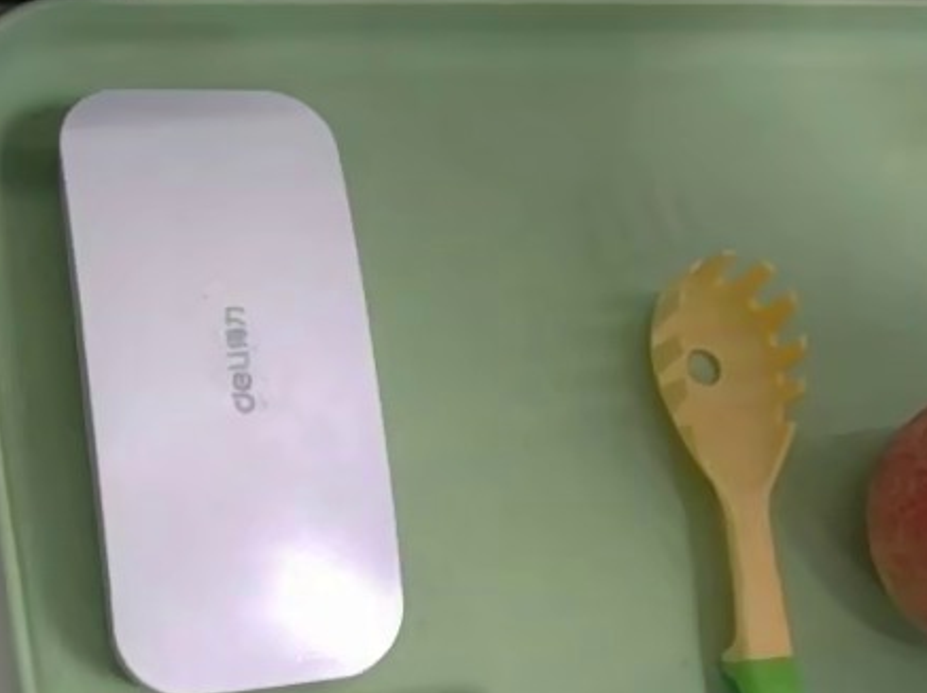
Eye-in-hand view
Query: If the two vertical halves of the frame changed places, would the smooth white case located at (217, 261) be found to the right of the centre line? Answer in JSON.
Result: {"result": "yes"}
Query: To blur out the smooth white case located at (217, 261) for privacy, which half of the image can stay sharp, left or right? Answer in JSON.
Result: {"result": "right"}
